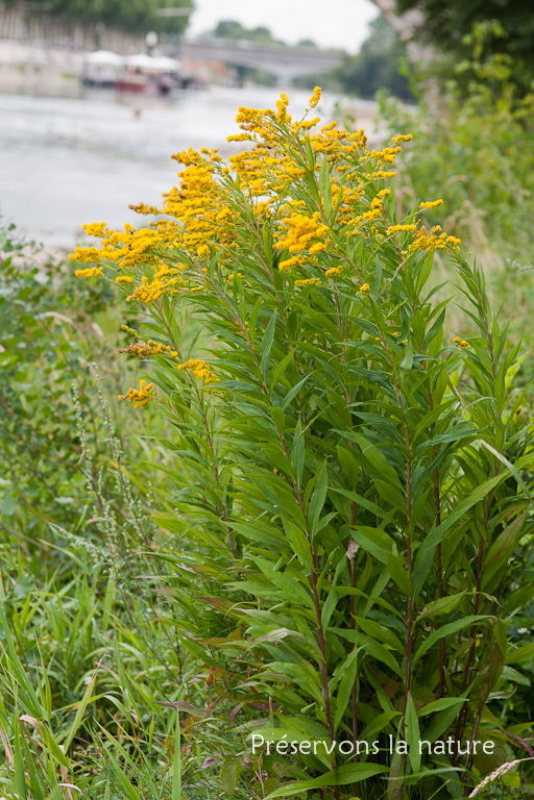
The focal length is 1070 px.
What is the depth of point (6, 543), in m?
1.71
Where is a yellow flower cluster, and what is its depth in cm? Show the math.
Position in the image: (259, 208)
Edge pixels: (74, 258), (393, 171)
Span in the image = sqrt((393 - 74)**2 + (258 - 171)**2) = 331 px
Real span ~ 48.8 cm
Depth = focal length * real span / span in the image = 1070 * 48.8 / 331 = 157.8 cm
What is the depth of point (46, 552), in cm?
171.8
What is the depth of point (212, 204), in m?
1.57
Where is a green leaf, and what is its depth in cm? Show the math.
Position in the image: (332, 779)
Edge pixels: (266, 798), (386, 767)
Span in the image = sqrt((386 - 266)**2 + (798 - 767)**2) = 124 px
Real span ~ 18.1 cm
Depth = focal length * real span / span in the image = 1070 * 18.1 / 124 = 156.2 cm
